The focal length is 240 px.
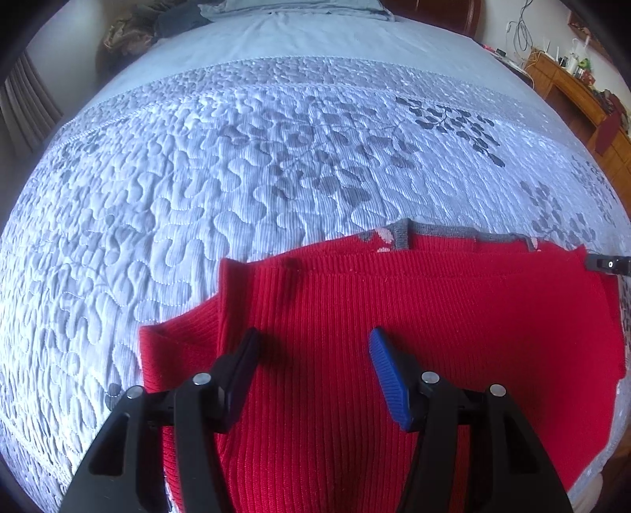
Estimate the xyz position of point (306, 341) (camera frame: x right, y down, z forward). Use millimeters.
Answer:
(-5, 39, 126)

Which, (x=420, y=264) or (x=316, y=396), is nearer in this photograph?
(x=316, y=396)

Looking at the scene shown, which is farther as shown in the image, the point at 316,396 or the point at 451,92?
the point at 451,92

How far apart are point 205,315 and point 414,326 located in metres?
0.12

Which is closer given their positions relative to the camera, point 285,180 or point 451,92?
point 285,180

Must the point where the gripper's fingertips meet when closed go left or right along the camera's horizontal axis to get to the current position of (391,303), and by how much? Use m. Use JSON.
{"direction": "right", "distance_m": 0.046}

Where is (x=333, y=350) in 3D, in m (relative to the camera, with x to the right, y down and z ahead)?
(0.010, 0.043, 0.123)

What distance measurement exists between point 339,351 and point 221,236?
113 millimetres

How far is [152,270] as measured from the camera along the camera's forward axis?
152 millimetres

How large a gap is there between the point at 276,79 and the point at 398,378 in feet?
1.31

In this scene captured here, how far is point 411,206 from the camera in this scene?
19.0 centimetres

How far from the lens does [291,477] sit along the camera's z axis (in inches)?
3.47

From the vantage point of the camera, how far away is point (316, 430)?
10.2 cm

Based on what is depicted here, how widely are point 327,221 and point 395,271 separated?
62 mm

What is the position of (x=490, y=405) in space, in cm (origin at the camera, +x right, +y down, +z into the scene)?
(5.9, 4.6, 5.6)

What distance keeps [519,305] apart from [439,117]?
28.7 centimetres

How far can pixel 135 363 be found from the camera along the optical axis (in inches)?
4.63

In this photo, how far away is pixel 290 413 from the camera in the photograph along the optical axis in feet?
0.35

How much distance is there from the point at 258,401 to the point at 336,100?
1.092 feet

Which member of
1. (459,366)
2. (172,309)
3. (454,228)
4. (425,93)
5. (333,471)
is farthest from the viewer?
(425,93)

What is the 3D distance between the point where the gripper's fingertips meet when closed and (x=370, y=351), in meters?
0.03

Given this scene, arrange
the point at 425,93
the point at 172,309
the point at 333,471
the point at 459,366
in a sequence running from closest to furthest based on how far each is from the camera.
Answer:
the point at 333,471, the point at 459,366, the point at 172,309, the point at 425,93

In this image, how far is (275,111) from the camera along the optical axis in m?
0.24

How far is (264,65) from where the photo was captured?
0.31 meters

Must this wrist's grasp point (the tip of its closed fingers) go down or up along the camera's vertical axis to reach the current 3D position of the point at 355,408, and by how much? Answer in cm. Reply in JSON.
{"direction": "down", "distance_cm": 3.6}

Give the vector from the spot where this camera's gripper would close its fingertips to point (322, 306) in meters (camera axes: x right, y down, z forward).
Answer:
(0.005, -0.014, 0.005)

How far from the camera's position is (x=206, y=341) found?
0.403ft
